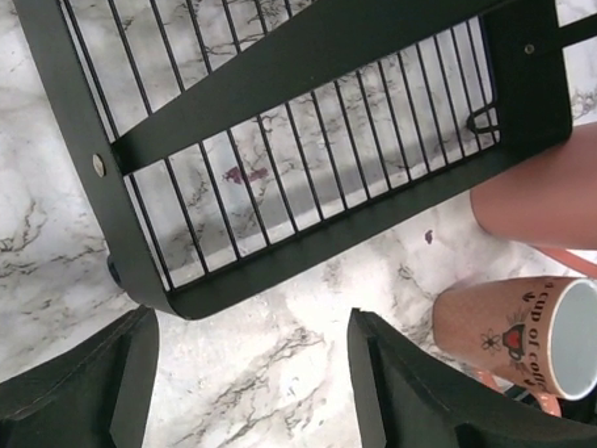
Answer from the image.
**Question:** Looking at this photo, what's the depth of point (167, 414)?
**Answer:** 0.240 m.

**Question:** Give the 3D distance separating point (282, 153) and point (448, 425).
**Answer:** 0.228 m.

**Question:** Next: point (319, 260) or point (190, 304), which is closer to the camera?
**Answer:** Point (190, 304).

**Question:** Please give distance of point (190, 304) from point (340, 340).
**Answer:** 0.130 m.

